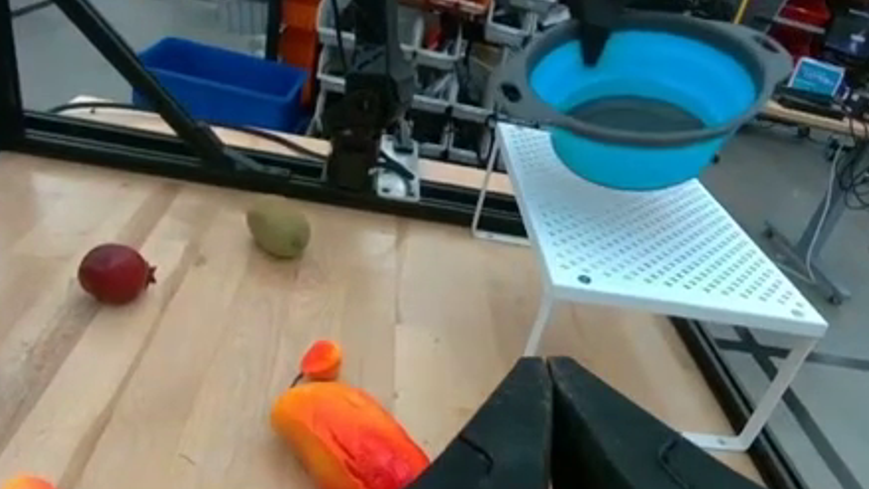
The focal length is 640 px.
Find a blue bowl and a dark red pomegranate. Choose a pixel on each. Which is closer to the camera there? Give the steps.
Blue bowl: pixel (642, 111), depth ≈ 57.6 cm
Dark red pomegranate: pixel (113, 276), depth ≈ 49.2 cm
Compare the depths: 49.2 < 57.6
Closer: dark red pomegranate
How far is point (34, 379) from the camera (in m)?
0.427
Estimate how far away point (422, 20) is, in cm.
214.9
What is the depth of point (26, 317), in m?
0.472
